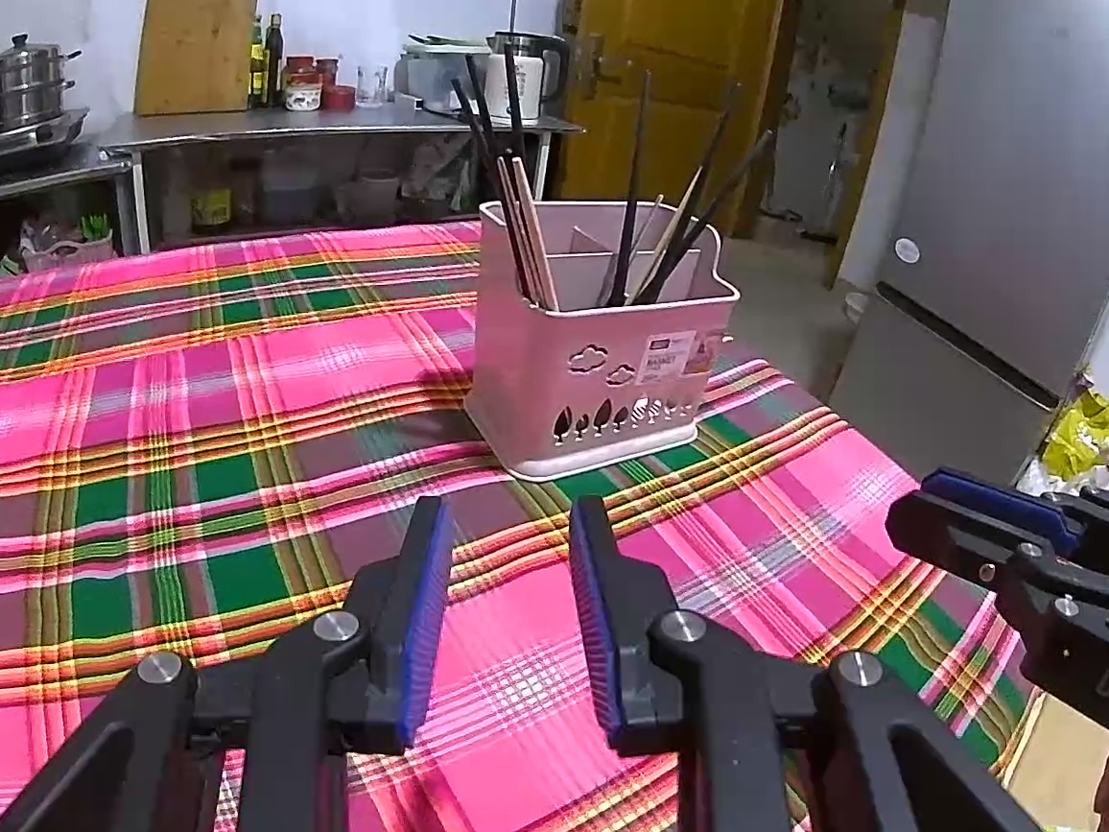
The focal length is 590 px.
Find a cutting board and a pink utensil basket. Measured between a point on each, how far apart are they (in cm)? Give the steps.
Cutting board: pixel (194, 47), depth ≈ 124.3 cm
Pink utensil basket: pixel (578, 389), depth ≈ 33.2 cm
Gap in the image plane ≈ 123.8 cm
Depth gap = 124.3 - 33.2 = 91.1 cm
Total distance = √(gap in the image plane² + depth gap²) = √(123.8² + 91.1²) = 153.7 cm
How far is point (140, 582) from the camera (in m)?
0.238
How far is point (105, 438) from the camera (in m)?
0.312
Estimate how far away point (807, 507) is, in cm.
35.2
